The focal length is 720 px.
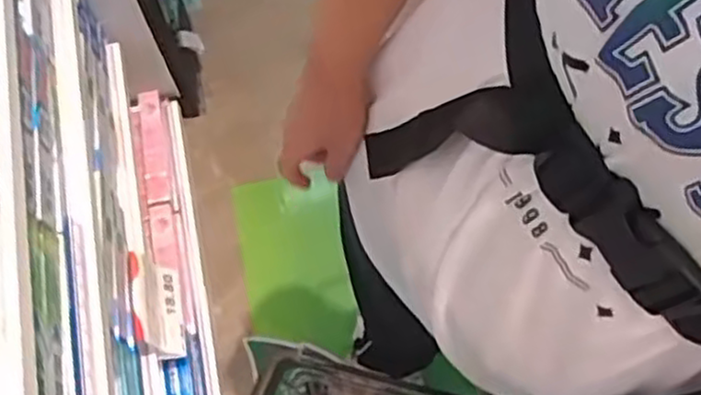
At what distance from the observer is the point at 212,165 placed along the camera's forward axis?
5.137 ft

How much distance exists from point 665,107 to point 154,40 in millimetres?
1196

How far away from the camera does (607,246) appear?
324mm

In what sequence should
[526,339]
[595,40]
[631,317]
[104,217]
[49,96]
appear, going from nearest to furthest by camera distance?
[595,40] → [631,317] → [526,339] → [49,96] → [104,217]

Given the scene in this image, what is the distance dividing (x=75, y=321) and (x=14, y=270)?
0.507ft

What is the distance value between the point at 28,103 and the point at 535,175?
61.6 centimetres

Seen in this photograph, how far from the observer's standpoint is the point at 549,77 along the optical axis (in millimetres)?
336

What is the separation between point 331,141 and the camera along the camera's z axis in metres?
0.655

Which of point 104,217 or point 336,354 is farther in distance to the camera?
point 336,354

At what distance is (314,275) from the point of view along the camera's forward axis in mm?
1484

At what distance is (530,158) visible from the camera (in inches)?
13.81

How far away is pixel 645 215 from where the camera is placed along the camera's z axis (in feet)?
1.018

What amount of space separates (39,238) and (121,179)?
1.323 feet

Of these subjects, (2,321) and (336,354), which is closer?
(2,321)

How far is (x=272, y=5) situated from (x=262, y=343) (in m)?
0.772

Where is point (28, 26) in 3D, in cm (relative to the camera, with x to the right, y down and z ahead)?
(-38.0, -20.2, 83.8)

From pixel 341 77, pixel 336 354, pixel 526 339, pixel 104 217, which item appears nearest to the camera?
pixel 526 339

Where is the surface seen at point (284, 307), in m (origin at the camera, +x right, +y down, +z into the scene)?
(-0.132, 0.220, 1.450)

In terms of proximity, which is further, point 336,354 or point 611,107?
point 336,354

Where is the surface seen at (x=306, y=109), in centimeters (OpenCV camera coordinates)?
(-3.8, -7.7, 63.3)

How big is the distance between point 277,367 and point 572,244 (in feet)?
1.438

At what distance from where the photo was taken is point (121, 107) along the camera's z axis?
1226mm

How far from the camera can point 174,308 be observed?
110.1cm
